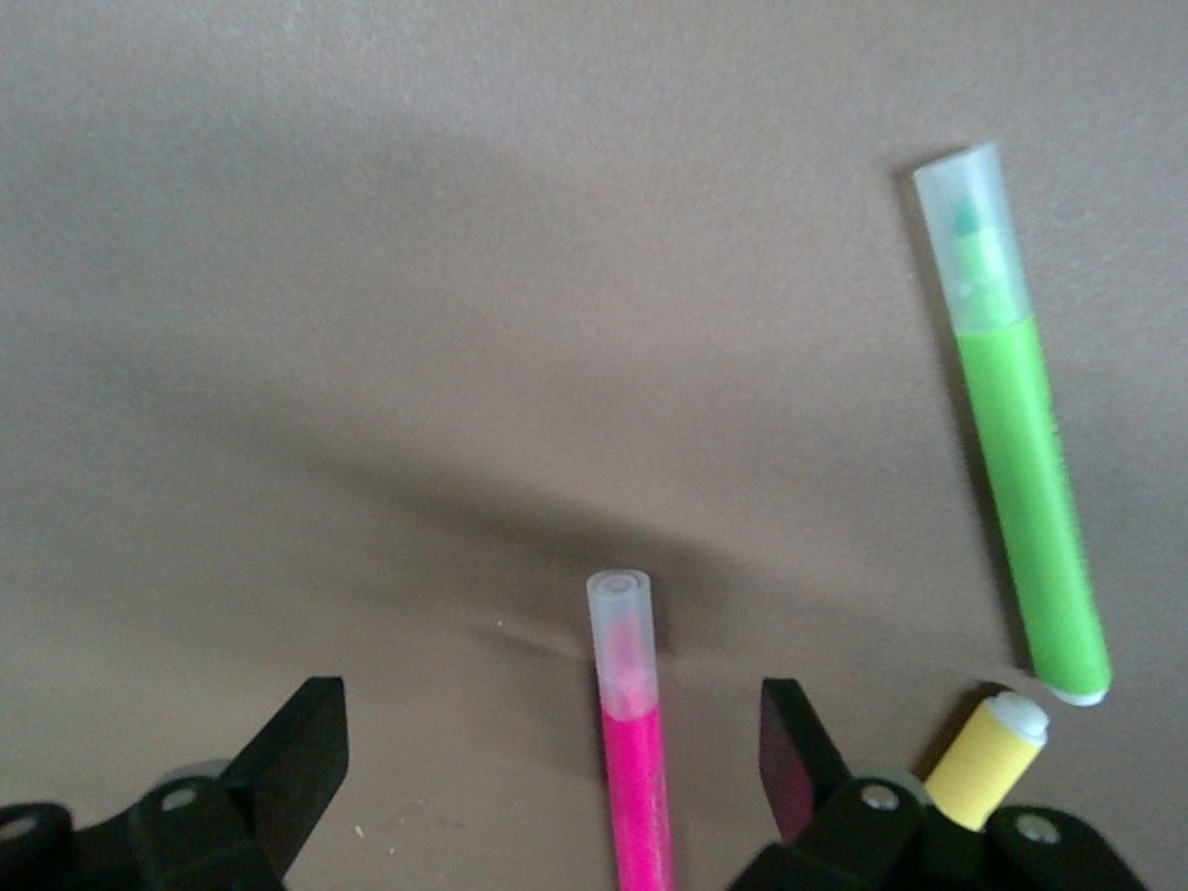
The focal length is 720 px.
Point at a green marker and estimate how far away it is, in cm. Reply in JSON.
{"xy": [962, 195], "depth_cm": 14.1}
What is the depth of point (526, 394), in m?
0.169
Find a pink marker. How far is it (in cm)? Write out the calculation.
Pixel: (620, 593)
Edge pixels: (603, 733), (659, 728)
Apparent size = √((659 − 603)² + (733 − 728)²) = 56 px
Actual size ≈ 1.4 cm
Distance from the camera = focal length × actual size ÷ apparent size = 720 × 1.4 ÷ 56 = 18.0 cm
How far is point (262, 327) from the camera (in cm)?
16.9
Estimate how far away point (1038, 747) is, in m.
0.173
